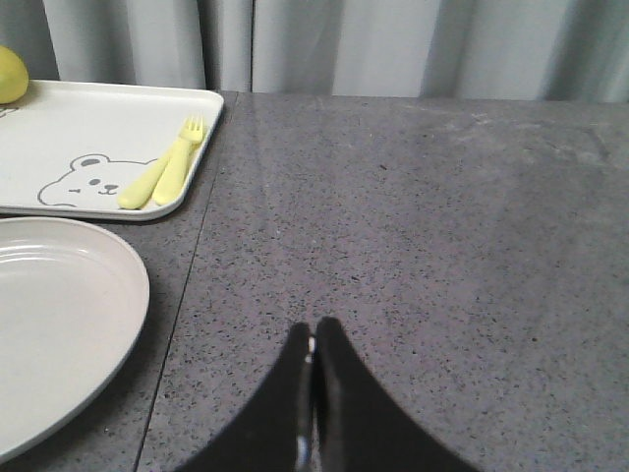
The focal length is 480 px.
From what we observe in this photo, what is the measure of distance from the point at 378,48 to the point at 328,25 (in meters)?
0.073

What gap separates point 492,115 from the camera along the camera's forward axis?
63.5cm

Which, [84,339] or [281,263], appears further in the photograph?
[281,263]

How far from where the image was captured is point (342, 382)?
0.084 metres

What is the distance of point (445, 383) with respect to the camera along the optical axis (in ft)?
0.966

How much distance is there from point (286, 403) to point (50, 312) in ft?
0.990

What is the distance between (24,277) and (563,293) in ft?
1.291

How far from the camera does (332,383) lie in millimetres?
84

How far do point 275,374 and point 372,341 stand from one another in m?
0.240

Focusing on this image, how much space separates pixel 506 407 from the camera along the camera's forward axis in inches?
11.17

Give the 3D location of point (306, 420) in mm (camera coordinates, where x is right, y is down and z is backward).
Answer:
(-1, 30, -74)

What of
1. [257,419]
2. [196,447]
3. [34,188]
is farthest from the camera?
[34,188]

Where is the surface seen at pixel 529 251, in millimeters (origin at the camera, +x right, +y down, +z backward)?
(181, 22, -405)

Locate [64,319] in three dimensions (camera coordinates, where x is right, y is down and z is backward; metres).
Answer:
(-0.163, 0.062, -0.321)

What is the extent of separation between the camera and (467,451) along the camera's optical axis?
26.1 centimetres

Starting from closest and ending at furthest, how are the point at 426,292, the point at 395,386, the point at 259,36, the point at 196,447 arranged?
the point at 196,447 < the point at 395,386 < the point at 426,292 < the point at 259,36

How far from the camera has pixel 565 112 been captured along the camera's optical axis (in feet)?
2.142

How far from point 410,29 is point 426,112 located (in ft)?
0.353

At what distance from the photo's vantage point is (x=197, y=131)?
0.523 m

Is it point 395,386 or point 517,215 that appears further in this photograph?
point 517,215

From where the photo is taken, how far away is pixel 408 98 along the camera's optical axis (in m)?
0.669

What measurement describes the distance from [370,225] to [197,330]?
0.177m

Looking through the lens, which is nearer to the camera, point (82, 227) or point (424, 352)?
point (424, 352)
